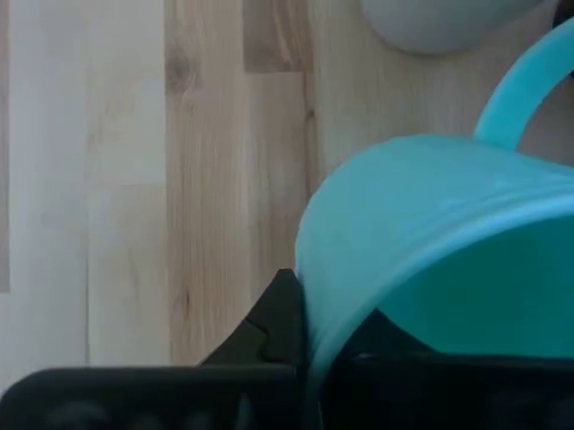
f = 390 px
Checking: how far is the point at (252, 135) from my camera right now? 0.208 meters
is the point at (224, 130) further away than 0.41 meters from cam No
How far does the camera sit from the point at (458, 50)? 0.213 meters
